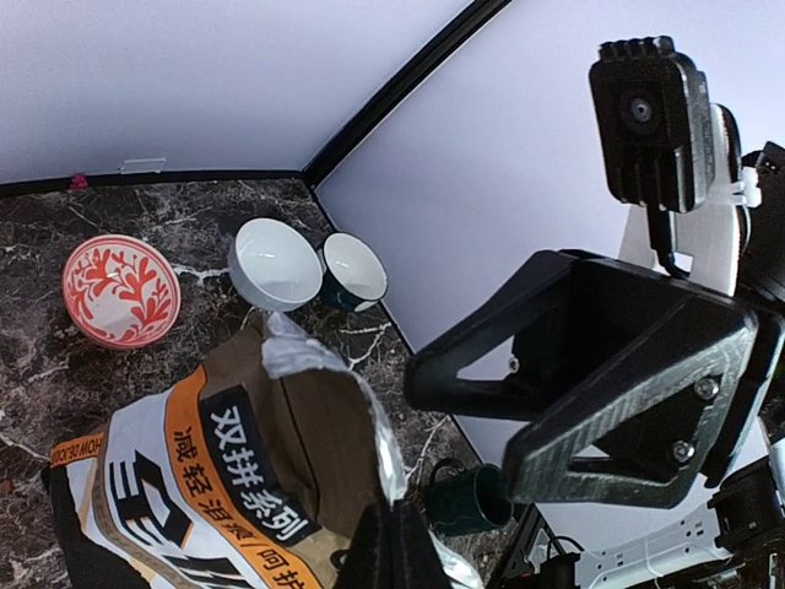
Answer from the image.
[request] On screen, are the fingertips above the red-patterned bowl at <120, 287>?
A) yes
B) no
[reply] B
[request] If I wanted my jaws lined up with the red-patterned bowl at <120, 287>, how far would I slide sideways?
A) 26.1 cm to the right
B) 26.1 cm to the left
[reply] B
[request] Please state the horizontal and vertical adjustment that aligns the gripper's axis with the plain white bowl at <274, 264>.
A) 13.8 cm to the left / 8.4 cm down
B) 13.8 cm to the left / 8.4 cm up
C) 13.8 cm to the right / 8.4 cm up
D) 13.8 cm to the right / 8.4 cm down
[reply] A
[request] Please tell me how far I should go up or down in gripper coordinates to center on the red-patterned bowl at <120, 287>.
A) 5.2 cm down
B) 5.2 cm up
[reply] A
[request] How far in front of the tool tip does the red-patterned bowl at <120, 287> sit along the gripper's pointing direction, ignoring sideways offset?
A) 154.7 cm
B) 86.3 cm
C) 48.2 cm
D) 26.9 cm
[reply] D
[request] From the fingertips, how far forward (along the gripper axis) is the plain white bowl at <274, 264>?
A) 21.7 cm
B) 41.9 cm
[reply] B
